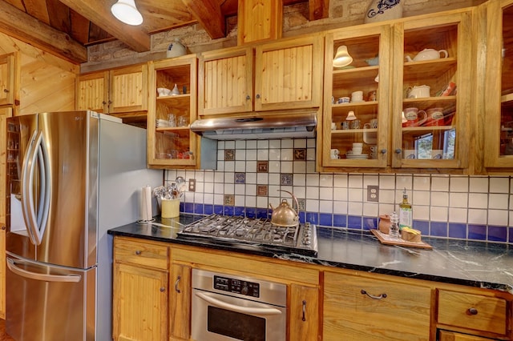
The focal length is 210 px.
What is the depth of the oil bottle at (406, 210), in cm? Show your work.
Opposite edges: (405, 188), (405, 226)
Real span ~ 25.4 cm
Span in the image = 226 - 188 = 38 px
Depth = focal length * real span / span in the image = 210 * 25.4 / 38 = 140.4 cm
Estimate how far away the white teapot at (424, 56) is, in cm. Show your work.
Opposite edges: (405, 56), (447, 52)
Real span ~ 25.1 cm
Span in the image = sqrt((447 - 405)**2 + (56 - 52)**2) = 42 px
Depth = focal length * real span / span in the image = 210 * 25.1 / 42 = 125.5 cm
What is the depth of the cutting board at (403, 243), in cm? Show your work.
Opposite edges: (372, 234), (432, 249)
Real span ~ 37.0 cm
Span in the image = sqrt((432 - 372)**2 + (249 - 234)**2) = 62 px
Depth = focal length * real span / span in the image = 210 * 37.0 / 62 = 125.3 cm
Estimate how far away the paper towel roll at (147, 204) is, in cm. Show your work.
Opposite edges: (147, 186), (147, 221)
Real span ~ 28.4 cm
Span in the image = 221 - 186 = 35 px
Depth = focal length * real span / span in the image = 210 * 28.4 / 35 = 170.4 cm
